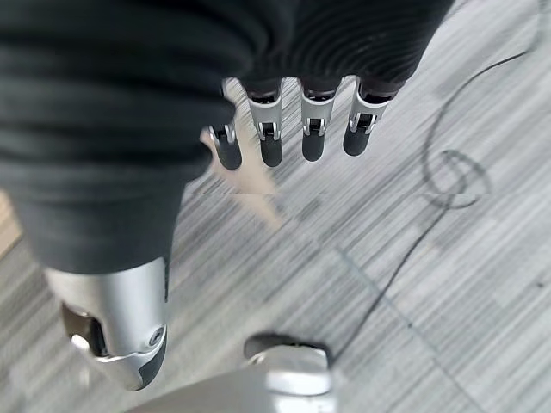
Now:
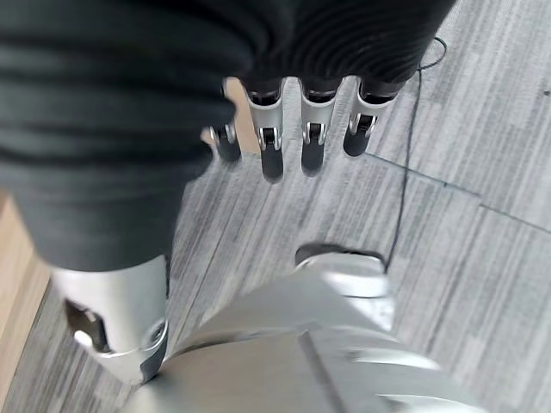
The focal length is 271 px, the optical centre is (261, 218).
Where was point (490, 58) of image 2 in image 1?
[503, 230]
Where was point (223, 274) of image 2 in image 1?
[174, 313]
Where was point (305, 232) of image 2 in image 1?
[267, 309]
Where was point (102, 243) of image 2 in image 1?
on the gripper
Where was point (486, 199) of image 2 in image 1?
[440, 356]
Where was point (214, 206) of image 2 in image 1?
[194, 247]
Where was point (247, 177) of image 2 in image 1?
[237, 234]
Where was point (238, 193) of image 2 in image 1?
[222, 244]
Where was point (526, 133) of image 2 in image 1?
[503, 313]
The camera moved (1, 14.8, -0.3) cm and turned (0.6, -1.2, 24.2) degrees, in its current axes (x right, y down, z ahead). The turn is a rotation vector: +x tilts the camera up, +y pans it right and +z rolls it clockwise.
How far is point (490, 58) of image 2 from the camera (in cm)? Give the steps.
Same point in image 1: (503, 230)
Lens distortion: small
Without the rotation = (503, 230) rotated by (-0.6, 1.2, -24.2) degrees = (497, 130)
Shift in y = 130 - 58 = 72 px
Pixels from centre = 130 - 218 = -88 px
Depth = (focal length * move down - pixels from centre * move ahead) / shift = (271 * 14.8 - (-88) * (-0.3)) / 72 = (4010.8 - 26.4) / 72 = 3984.4 / 72 = 55.3 cm
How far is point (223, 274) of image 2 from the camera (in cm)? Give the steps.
Same point in image 1: (174, 313)
Lens distortion: small
Without the rotation = (174, 313) rotated by (-0.6, 1.2, -24.2) degrees = (227, 342)
Shift in y = 342 - 274 = 68 px
Pixels from centre = 342 - 218 = 124 px
Depth = (focal length * move down - pixels from centre * move ahead) / shift = (271 * 14.8 - 124 * (-0.3)) / 68 = (4010.8 - (-37.2)) / 68 = 4048 / 68 = 59.5 cm
